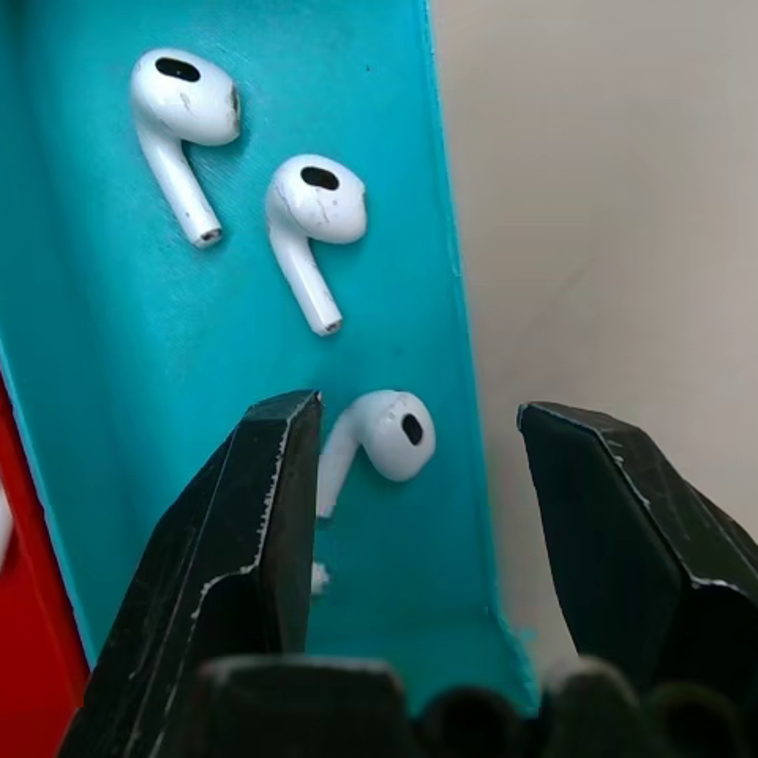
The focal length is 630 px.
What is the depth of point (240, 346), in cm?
12.2
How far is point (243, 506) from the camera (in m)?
0.067
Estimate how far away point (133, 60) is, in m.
0.113
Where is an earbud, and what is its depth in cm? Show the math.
Pixel: (185, 98)
Edge pixels: (184, 52), (184, 234)
Span in the image = 234 − 52 = 182 px
Actual span ≈ 3.0 cm
Depth = focal length × actual span ÷ span in the image = 630 × 3.0 ÷ 182 = 10.4 cm
